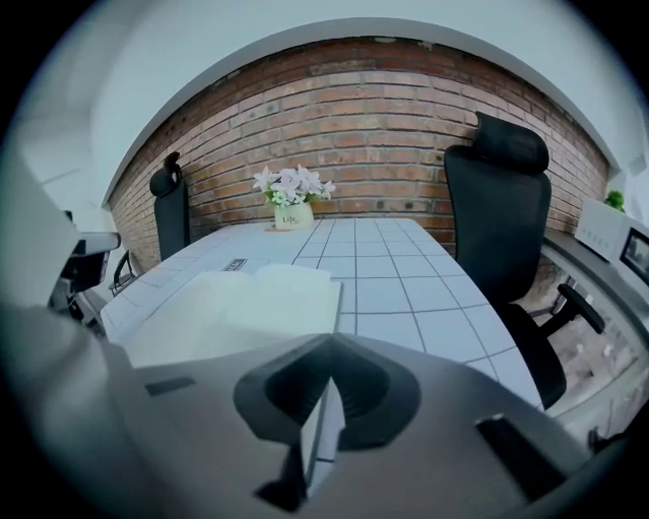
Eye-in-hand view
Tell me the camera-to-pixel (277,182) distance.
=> 37.8 centimeters
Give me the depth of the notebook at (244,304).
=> 19.0 centimeters
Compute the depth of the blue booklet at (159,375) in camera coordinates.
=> There isn't a blue booklet in this view.
